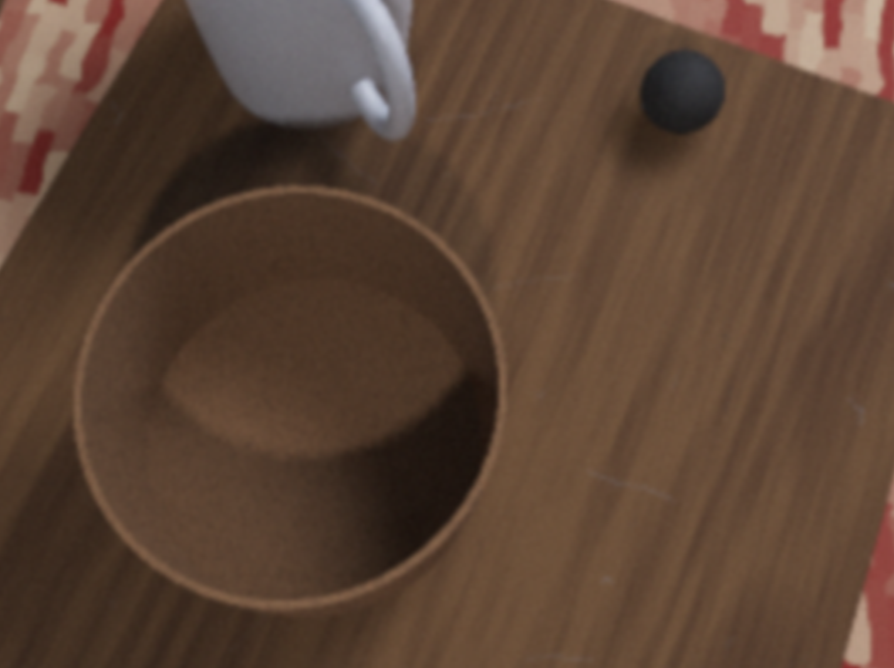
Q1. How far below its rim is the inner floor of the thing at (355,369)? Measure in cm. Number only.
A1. 8.2

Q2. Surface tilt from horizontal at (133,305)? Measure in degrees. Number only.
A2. 89

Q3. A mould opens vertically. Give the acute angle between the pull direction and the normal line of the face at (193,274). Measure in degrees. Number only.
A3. 89

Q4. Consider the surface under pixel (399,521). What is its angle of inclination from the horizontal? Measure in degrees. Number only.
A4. 0

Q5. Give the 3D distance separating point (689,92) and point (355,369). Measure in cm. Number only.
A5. 17.2

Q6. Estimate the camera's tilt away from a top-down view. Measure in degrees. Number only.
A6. 17

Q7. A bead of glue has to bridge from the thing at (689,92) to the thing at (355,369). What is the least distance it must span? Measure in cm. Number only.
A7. 12.1

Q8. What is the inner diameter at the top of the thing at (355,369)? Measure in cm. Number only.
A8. 12.9

